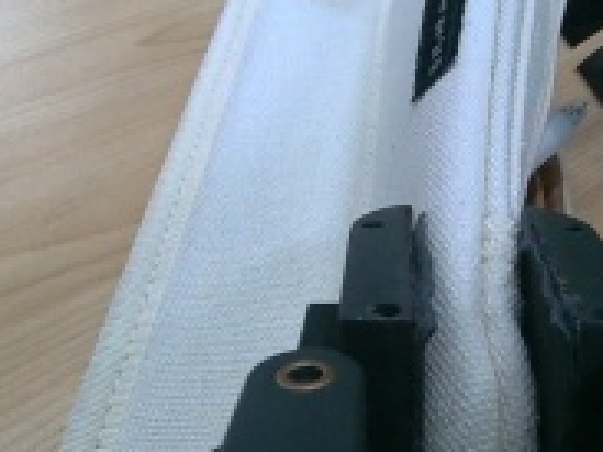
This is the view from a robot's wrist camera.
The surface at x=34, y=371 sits 0.180 m from the camera.
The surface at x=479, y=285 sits 0.101 m from the camera.
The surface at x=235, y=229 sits 0.203 m from the camera.
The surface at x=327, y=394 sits 0.073 m from the camera.
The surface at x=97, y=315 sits 0.191 m from the camera.
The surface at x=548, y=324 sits 0.087 m from the camera.
